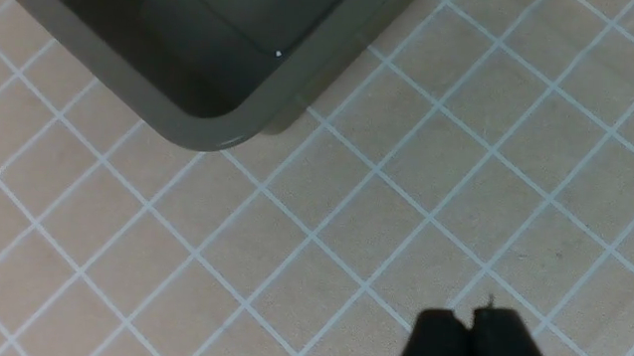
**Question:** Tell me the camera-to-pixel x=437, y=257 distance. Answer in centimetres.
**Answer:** 44.7

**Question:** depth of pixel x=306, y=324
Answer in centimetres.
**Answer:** 45.5

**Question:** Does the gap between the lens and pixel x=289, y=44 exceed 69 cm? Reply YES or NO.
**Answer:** NO.

